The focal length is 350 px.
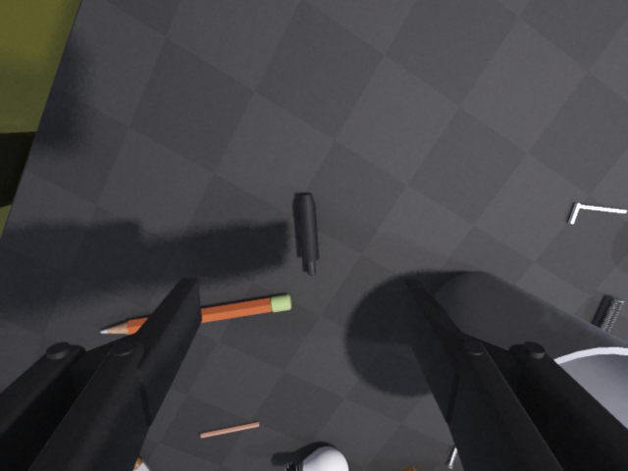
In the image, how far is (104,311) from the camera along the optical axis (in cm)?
23.5

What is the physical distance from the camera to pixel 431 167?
0.213 meters

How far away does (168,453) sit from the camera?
0.276 meters

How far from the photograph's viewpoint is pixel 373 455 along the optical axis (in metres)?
0.286

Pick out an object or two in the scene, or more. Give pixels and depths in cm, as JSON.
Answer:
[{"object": "plug", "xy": [308, 231], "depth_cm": 21.1}, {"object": "hex key", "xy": [595, 208], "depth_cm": 22.3}, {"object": "pencil", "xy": [219, 312], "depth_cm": 22.8}, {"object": "bolt", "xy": [610, 313], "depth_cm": 24.2}]

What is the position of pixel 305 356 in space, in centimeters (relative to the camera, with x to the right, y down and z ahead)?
(-0.6, 8.7, 25.3)

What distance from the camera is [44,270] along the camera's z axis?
0.735 feet

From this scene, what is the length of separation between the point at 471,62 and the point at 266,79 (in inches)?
4.50

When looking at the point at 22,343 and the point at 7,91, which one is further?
the point at 7,91

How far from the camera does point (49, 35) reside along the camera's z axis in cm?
81.0

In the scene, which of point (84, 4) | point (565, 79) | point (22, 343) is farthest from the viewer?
point (22, 343)

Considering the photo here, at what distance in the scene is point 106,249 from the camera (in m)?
0.221

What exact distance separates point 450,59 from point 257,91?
10.9 centimetres

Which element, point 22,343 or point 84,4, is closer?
point 84,4

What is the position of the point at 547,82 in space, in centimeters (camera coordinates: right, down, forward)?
(13.3, -8.7, 20.0)

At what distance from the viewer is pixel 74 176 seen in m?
0.206

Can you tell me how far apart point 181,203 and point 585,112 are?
0.808 feet

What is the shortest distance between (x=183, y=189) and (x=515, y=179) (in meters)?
0.204
